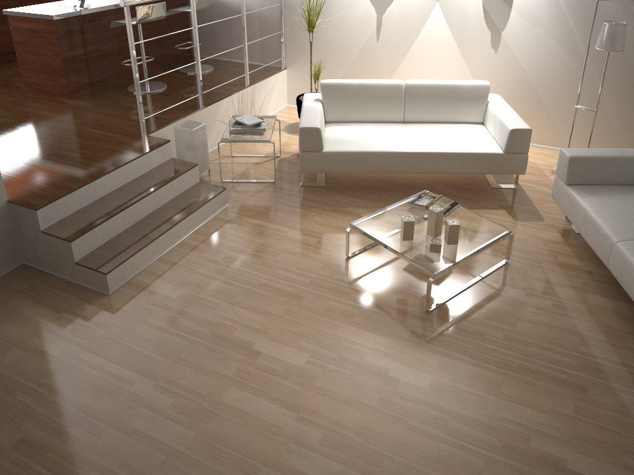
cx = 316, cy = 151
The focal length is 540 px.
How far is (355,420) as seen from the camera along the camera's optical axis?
240cm

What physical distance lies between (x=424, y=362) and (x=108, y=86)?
4231 millimetres

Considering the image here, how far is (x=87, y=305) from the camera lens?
311 cm

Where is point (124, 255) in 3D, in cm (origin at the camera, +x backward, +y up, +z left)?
(-330, -64, 117)

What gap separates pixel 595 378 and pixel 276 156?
10.3 feet

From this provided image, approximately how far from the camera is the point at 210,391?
254cm

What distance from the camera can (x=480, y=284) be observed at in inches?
129

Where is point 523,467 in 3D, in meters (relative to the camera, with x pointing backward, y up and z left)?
(-2.19, -1.28, -0.84)

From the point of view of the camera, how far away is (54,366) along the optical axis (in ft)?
8.82

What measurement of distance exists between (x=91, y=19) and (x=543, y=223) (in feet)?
14.4

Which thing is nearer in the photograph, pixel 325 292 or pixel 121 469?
pixel 121 469

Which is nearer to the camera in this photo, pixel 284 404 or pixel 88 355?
pixel 284 404

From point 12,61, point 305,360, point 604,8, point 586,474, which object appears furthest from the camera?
point 12,61

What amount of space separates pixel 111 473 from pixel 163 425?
0.87ft

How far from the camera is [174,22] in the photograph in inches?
246

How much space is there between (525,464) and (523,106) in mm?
3607

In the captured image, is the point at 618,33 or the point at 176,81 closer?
the point at 618,33

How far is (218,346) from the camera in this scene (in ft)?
9.23

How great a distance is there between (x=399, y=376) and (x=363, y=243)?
117 centimetres

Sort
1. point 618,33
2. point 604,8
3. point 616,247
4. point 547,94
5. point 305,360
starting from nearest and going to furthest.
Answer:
1. point 305,360
2. point 616,247
3. point 618,33
4. point 604,8
5. point 547,94

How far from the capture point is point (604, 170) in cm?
361

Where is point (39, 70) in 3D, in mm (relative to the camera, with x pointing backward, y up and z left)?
(-5177, 771, 2651)

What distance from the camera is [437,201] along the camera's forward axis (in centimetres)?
361
